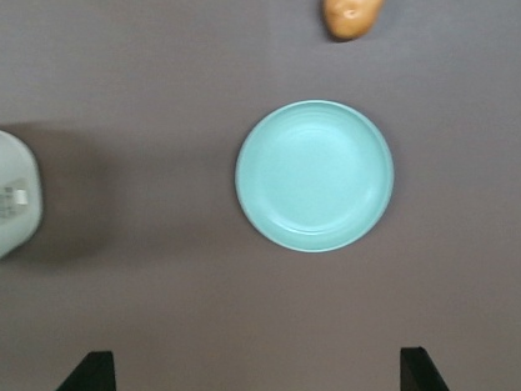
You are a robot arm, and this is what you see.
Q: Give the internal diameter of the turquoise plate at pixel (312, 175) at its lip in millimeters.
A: 185 mm.
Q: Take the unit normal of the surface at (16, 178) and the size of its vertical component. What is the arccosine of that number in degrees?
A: 86 degrees.
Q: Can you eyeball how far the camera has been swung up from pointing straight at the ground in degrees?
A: 14 degrees.
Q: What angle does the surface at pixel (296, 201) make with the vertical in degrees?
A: 89 degrees.
